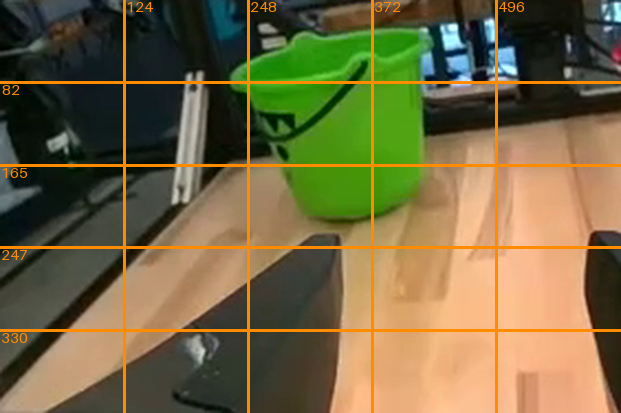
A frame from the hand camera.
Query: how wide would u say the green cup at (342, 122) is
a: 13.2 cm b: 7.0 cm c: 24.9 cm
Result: a
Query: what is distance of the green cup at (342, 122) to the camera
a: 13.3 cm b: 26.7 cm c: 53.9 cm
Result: c
